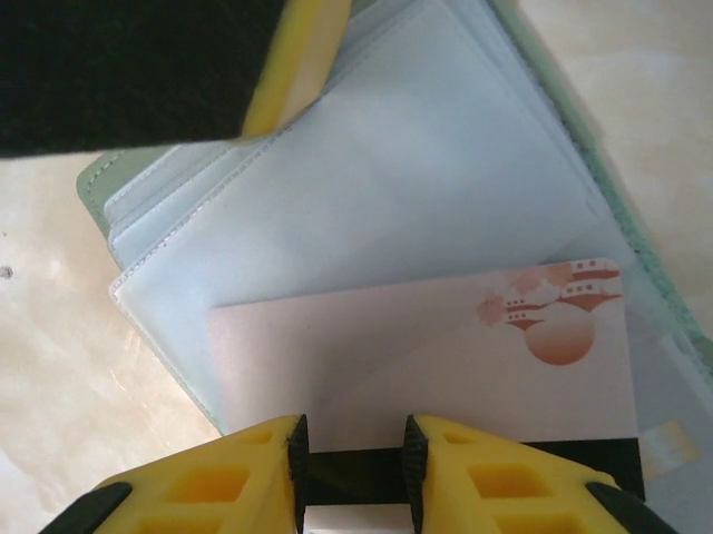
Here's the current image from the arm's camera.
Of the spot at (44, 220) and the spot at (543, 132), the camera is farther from the spot at (44, 220).
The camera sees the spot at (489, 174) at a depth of 9.2 cm.
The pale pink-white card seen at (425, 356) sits 9.4 cm from the camera.
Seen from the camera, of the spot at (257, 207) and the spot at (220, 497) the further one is the spot at (257, 207).
